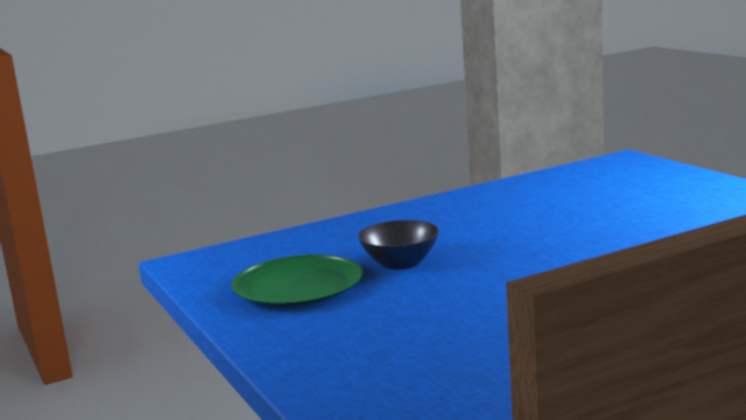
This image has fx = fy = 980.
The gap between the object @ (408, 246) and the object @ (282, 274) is 0.016 meters.
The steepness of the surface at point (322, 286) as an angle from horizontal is 0°.
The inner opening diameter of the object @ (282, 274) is 0.137 meters.
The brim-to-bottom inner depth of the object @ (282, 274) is 0.009 meters.
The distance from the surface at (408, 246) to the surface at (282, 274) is 0.149 meters.
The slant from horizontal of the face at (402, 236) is 56°.
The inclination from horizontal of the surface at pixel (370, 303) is 0°.
